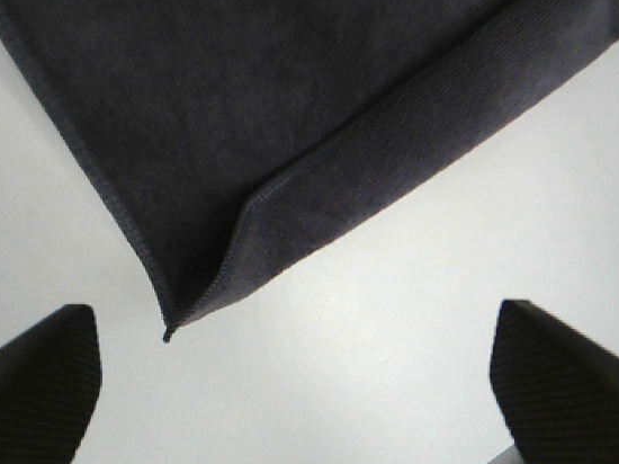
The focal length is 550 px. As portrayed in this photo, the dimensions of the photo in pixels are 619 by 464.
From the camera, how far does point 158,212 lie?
0.753 feet

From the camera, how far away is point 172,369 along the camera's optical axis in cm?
26.1

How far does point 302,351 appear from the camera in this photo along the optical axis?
26.7cm

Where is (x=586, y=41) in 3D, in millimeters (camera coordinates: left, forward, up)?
(-109, 218, 75)

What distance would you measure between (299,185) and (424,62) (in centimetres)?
7.1

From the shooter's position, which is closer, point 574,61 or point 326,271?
point 574,61

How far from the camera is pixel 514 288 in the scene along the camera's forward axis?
0.886ft

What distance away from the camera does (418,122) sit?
0.722 feet

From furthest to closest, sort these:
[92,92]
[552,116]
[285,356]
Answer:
[285,356] > [552,116] > [92,92]

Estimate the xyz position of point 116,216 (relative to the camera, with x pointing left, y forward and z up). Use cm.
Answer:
(8.0, 22.9, 0.6)

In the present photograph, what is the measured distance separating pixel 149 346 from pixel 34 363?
0.17 metres

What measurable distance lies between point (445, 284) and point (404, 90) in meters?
0.10

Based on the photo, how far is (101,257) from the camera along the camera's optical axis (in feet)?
0.78

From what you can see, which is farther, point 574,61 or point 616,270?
point 616,270

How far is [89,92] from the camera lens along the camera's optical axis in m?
0.21

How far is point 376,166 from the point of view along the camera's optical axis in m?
0.23

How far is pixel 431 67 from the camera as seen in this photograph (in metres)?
0.22

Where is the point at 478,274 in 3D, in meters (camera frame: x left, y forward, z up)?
(-0.079, 0.265, -0.020)

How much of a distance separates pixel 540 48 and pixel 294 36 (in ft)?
0.31

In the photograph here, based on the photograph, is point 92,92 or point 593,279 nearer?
point 92,92

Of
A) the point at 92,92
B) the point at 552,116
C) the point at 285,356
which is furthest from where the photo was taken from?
the point at 285,356

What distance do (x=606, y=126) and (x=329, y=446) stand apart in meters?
0.20

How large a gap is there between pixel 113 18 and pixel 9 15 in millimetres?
35
